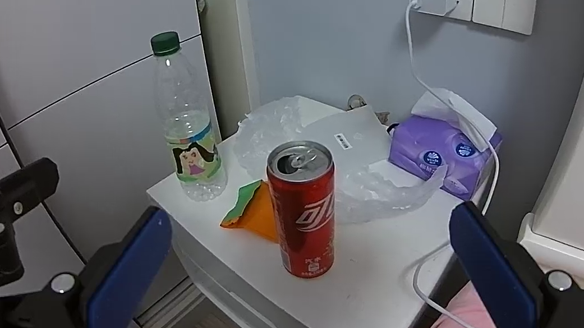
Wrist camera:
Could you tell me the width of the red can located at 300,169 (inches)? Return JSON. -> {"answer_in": 1.9}
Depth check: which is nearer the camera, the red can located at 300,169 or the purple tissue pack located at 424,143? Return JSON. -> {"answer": "red can"}
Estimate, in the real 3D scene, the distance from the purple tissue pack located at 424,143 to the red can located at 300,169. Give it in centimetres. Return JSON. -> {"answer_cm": 21.5}
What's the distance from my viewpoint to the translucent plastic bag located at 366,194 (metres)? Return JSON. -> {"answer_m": 0.431}
